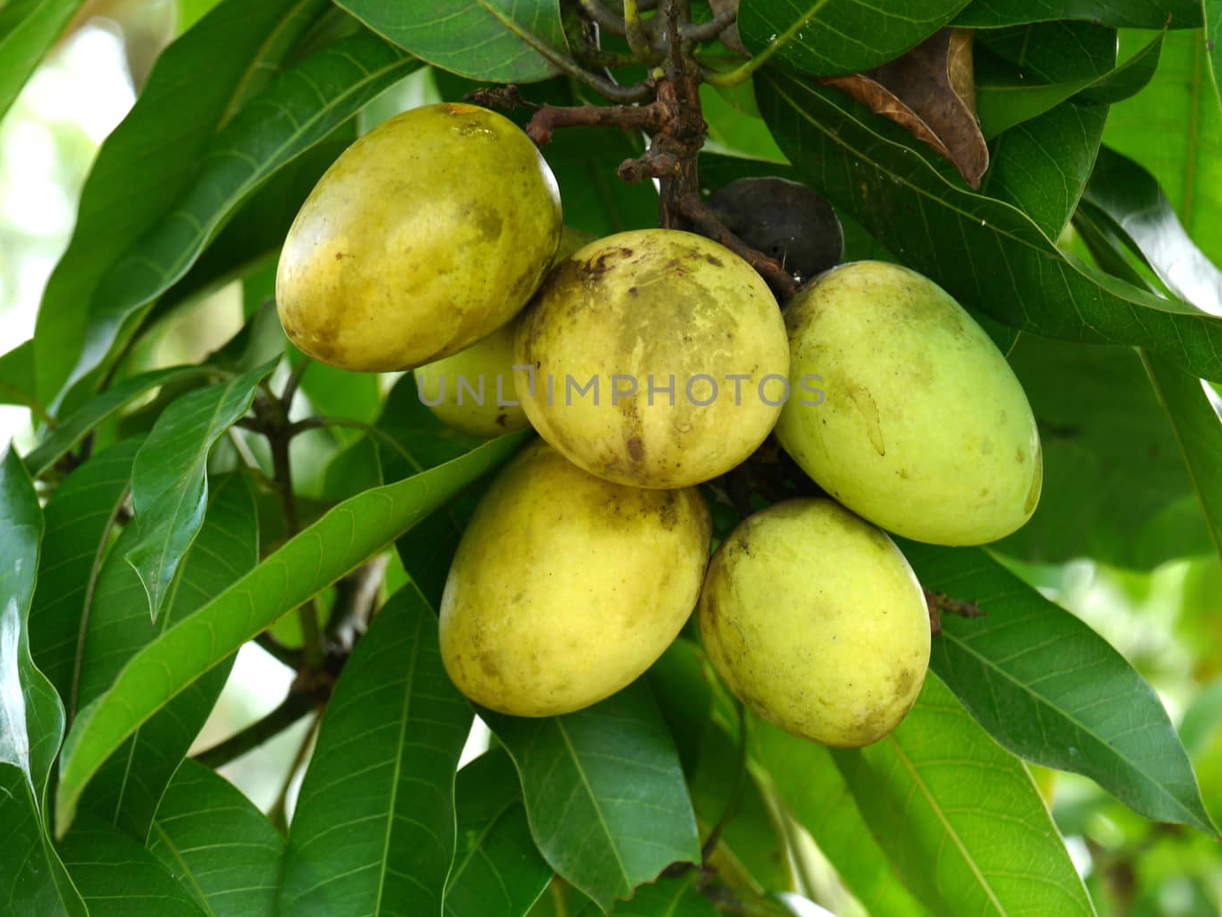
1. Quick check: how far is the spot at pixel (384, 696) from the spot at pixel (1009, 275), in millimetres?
236 mm
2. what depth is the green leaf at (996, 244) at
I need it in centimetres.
56.5 cm
